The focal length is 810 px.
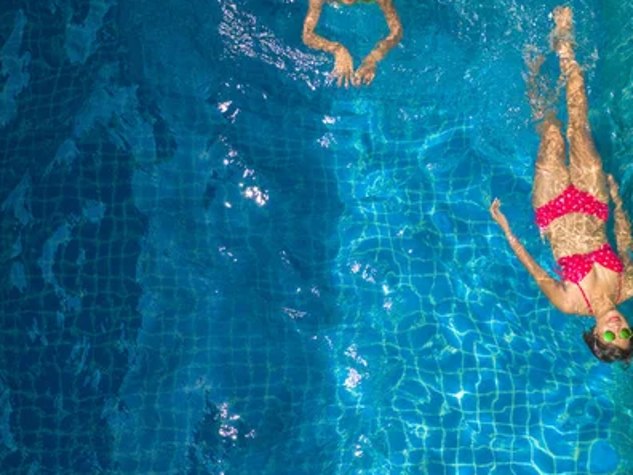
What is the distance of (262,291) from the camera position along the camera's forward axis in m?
5.41

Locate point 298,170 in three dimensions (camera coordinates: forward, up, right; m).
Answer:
(5.54, 0.46, -0.12)

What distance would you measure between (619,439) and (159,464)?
9.80 ft

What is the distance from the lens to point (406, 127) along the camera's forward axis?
5.54 m

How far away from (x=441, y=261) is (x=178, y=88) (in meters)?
2.13

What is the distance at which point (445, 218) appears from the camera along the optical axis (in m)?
5.45

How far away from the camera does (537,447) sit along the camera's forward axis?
5252 mm

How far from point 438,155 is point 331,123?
0.76m

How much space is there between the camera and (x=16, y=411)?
5.36m

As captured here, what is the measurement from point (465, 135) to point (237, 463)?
104 inches

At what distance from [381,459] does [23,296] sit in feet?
8.49

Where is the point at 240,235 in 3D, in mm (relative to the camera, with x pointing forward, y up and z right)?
(5456, 10, -505)

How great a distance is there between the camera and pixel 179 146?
5.52 metres

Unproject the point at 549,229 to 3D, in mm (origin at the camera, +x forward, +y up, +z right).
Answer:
(5077, 51, 1473)

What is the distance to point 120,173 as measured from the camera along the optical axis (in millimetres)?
5501

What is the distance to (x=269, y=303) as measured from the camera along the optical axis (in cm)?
541

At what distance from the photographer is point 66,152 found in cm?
553

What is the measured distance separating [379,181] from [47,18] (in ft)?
8.34
